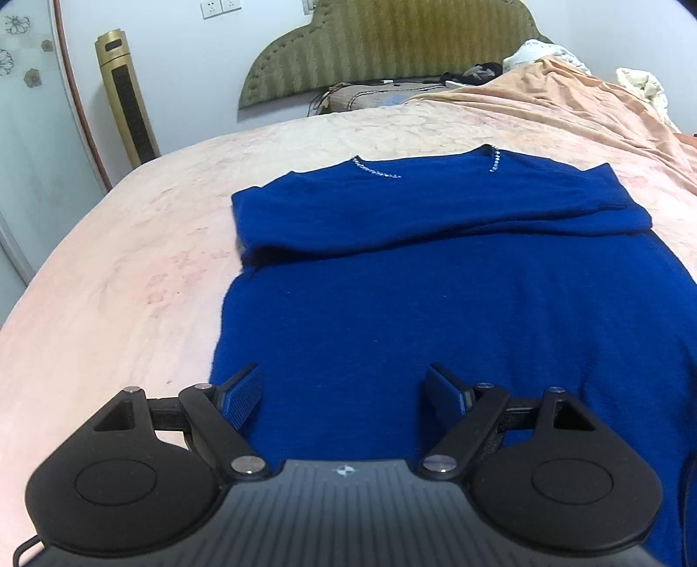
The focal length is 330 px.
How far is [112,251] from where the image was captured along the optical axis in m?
0.337

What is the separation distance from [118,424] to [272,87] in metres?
1.497

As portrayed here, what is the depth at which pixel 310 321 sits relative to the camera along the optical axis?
20.6 cm

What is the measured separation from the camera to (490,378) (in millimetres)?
158

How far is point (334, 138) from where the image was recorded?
521 millimetres

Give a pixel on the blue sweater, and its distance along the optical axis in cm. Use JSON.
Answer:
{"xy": [436, 284], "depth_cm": 21.8}

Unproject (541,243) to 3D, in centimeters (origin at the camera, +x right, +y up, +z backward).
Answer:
(16.7, 4.0, -23.8)

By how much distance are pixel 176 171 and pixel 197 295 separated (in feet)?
1.396

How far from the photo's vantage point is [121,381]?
187 millimetres

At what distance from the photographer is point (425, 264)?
23.4 cm

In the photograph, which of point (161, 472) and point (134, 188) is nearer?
point (161, 472)

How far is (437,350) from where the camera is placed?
0.582ft

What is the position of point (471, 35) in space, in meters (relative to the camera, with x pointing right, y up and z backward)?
(0.673, 1.361, -1.242)

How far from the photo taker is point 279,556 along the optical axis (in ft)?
0.121

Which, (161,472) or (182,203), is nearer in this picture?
(161,472)

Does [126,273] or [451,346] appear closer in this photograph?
[451,346]

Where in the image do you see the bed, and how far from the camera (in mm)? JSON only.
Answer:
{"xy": [131, 262], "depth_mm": 308}

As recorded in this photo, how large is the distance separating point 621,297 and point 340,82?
1480mm

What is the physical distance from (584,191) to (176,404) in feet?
1.321
